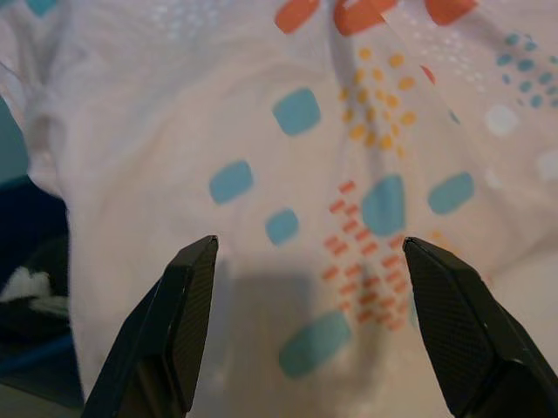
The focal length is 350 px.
1. If I'm looking through this camera, how far away is pixel (261, 131), in centimetres? Number only.
17.7
2. What's the as-the-crow-flies distance from pixel (357, 192) to pixel (72, 157), in centimetres? Number only.
13.7
3. Say how far pixel (261, 131) is from pixel (258, 84). (in centimetres) Number only.
2.7
4. How far does the camera sit from pixel (258, 84), in centimetres? Number only.
18.5
5. Pixel (357, 192) and pixel (533, 121): which of them is farther from the lens?
pixel (533, 121)
6. What distance separates pixel (72, 157) from the camera, in centimetres? Number only.
16.8
7. What's the camera's distance to pixel (85, 339), in centimetres? Number only.
17.0
8. For this image, determine the depth of pixel (483, 174). (in centimetres) Number only.
17.9
